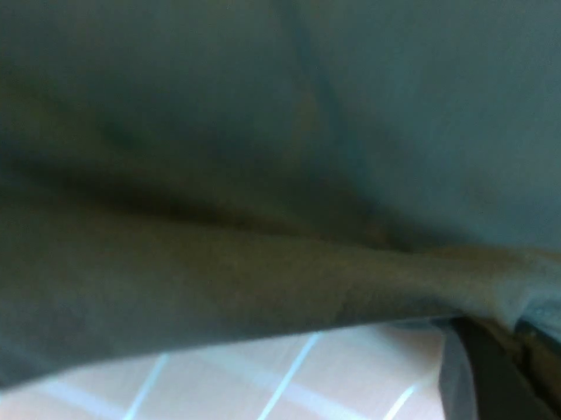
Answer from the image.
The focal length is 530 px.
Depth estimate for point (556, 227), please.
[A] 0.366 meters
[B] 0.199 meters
B
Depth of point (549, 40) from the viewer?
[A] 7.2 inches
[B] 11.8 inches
A
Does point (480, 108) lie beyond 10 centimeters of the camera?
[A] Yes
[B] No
A
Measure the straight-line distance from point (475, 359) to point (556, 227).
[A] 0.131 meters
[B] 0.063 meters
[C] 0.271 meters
A
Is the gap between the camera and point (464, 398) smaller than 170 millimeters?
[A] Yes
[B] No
A
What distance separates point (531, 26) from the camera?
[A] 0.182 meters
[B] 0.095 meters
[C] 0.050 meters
A
